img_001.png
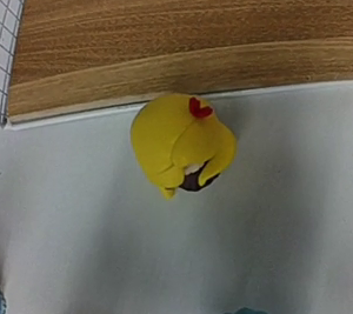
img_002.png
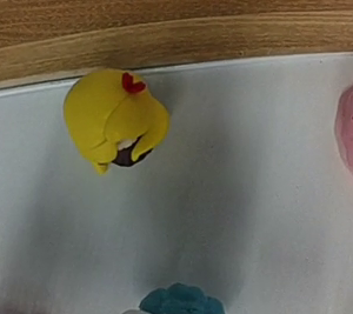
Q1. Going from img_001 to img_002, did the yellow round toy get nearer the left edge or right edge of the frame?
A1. Left edge

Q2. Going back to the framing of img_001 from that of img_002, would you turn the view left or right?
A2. Left

